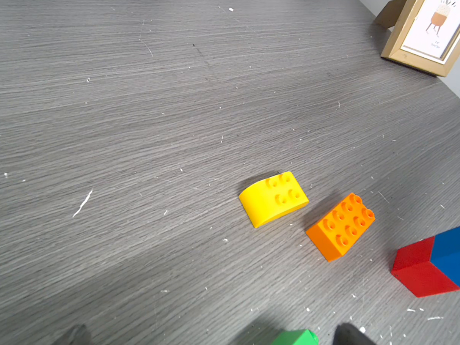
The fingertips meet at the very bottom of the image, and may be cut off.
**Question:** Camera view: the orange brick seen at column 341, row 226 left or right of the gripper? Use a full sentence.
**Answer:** Relative to the end effector, the orange brick seen at column 341, row 226 falls on the right.

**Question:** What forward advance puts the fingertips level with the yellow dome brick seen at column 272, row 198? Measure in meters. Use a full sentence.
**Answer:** The remaining forward travel before the fingers are even with the yellow dome brick seen at column 272, row 198 is 0.133 m.

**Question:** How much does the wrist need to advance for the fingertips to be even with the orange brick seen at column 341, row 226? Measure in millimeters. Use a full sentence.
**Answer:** Depth-wise, along the approach, the orange brick seen at column 341, row 226 lies in front of the fingers by 128 mm.

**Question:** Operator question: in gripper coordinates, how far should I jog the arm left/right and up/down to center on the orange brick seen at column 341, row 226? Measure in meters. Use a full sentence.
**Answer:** Aligning the claw with the orange brick seen at column 341, row 226 in the gripper's own frame takes 0.118 m to the right and 0.035 m down.

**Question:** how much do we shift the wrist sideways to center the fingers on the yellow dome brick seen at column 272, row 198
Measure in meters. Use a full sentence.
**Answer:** The off-center distance of the yellow dome brick seen at column 272, row 198 from the gripper centerline is 0.056 m to the right.

